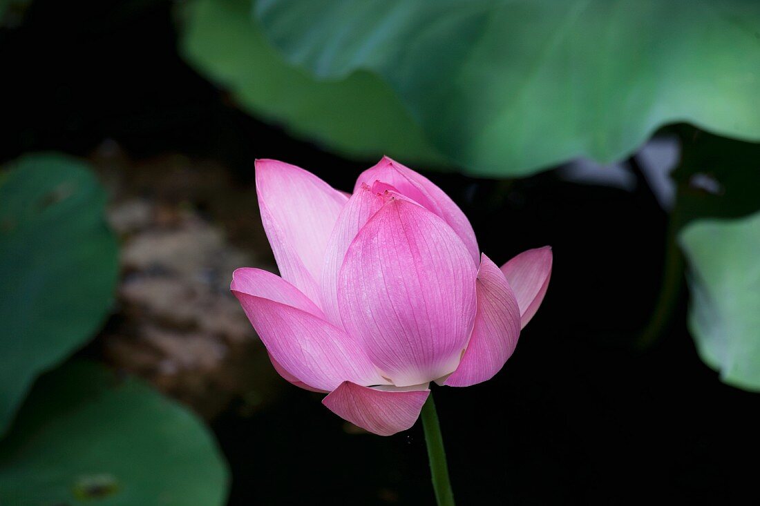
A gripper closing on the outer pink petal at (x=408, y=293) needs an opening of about 72 millimeters.
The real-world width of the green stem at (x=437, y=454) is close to 9 millimeters.
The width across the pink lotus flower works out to 142 millimeters.
